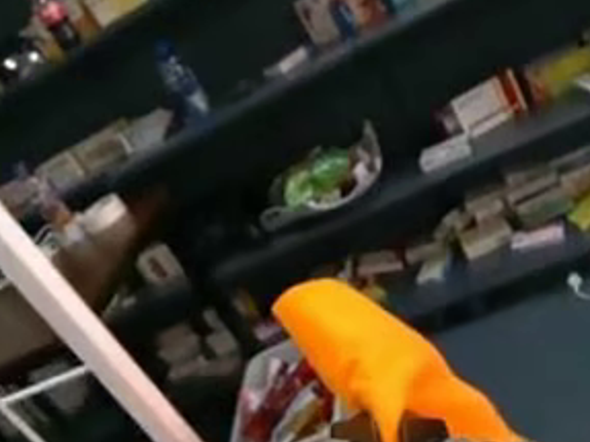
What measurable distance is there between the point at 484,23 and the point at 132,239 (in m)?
1.026

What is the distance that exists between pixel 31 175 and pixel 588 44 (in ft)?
4.624

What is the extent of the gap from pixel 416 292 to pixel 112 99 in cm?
102.6

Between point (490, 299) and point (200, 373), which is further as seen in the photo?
point (200, 373)

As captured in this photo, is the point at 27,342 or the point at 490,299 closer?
the point at 27,342

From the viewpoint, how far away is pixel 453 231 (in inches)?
78.47

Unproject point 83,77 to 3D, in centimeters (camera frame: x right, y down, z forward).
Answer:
(-58.4, -39.8, 196.9)

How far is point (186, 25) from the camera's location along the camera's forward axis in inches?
73.43

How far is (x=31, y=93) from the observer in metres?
2.011

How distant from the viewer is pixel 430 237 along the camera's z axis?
2.065m

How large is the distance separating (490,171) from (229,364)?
1.007 m

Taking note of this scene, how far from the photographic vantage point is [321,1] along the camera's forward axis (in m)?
1.731

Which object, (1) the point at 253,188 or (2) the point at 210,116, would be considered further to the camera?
(1) the point at 253,188

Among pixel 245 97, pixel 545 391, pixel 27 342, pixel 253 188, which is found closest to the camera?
pixel 27 342

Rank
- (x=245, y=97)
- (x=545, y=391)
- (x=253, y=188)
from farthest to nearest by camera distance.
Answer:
(x=253, y=188), (x=245, y=97), (x=545, y=391)

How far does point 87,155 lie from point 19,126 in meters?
0.249

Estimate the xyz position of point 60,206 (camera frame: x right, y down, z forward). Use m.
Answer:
(-0.576, -0.033, 1.734)

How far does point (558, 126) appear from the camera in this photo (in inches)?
62.49

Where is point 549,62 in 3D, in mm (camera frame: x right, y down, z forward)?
(651, -403, 1696)

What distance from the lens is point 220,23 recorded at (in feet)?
6.069

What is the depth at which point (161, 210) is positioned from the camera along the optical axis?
1655mm

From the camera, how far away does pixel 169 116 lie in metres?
1.834

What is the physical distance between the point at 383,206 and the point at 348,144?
0.944 feet
